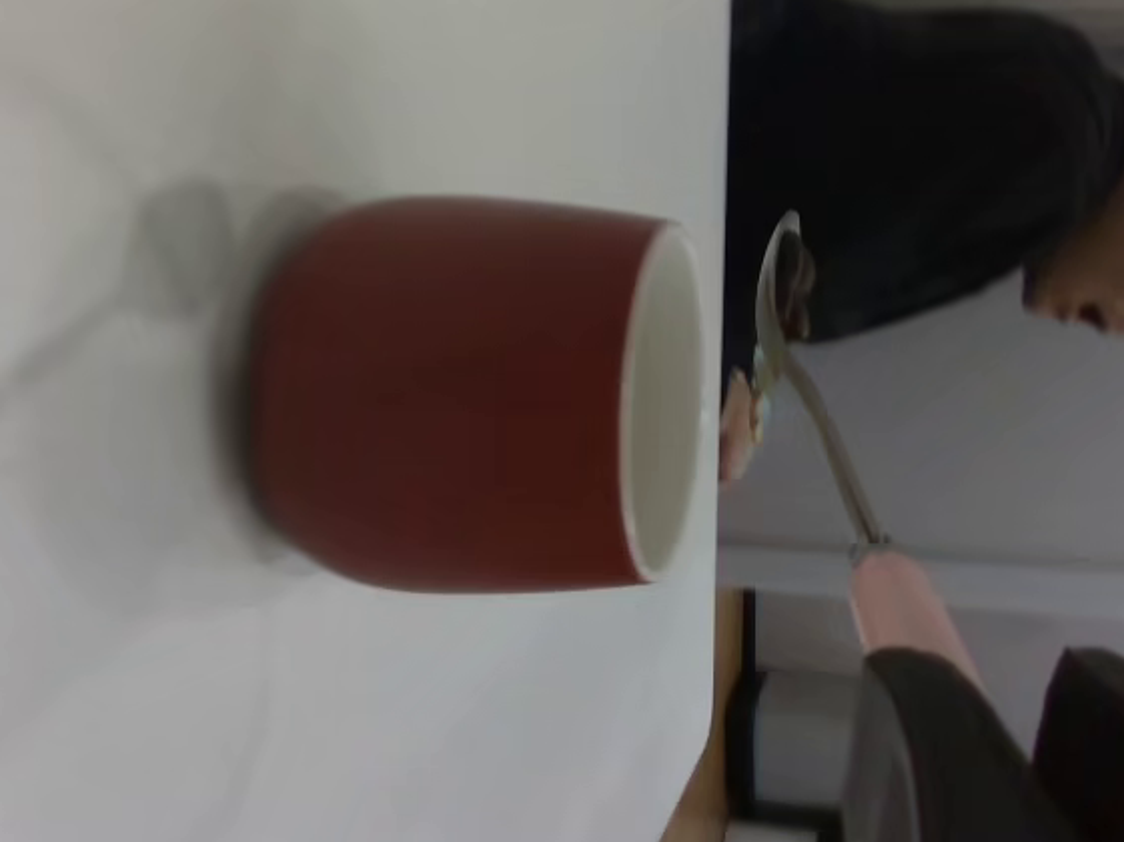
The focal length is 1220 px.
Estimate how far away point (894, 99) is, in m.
1.133
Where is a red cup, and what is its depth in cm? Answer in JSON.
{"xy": [477, 367], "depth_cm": 25.0}
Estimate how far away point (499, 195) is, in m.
0.415
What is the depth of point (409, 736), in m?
0.372
